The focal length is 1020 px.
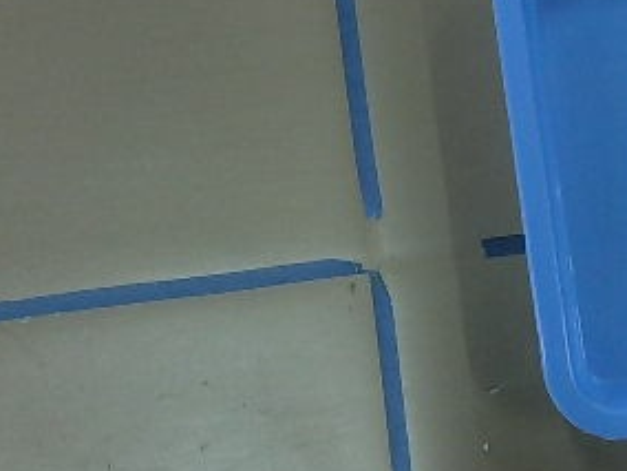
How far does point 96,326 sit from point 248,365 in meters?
0.082

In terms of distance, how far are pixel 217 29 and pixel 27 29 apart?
0.329ft

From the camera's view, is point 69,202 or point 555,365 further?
point 69,202

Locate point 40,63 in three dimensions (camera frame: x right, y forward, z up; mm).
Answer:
(-143, 559, 92)

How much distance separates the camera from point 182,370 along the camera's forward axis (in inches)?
21.62

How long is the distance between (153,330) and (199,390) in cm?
3.9

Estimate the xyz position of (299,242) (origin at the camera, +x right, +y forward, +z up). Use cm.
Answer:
(-0.7, 54.2, -0.3)

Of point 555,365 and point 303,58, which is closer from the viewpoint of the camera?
point 555,365

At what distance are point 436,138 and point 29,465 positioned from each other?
0.270 metres

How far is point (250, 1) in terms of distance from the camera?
54.6cm

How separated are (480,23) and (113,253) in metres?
0.228

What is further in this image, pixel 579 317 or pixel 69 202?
pixel 69 202

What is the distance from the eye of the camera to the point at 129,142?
1.816 feet

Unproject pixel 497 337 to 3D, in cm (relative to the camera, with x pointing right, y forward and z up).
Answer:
(9.6, 53.0, -5.3)

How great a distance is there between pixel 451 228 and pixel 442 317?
0.152 ft

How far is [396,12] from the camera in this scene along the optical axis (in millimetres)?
537

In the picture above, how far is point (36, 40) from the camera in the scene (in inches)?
22.02

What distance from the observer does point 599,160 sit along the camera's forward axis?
523 mm

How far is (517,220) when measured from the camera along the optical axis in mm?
529

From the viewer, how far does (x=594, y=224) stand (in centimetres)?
52.4

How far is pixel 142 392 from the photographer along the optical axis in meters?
0.552
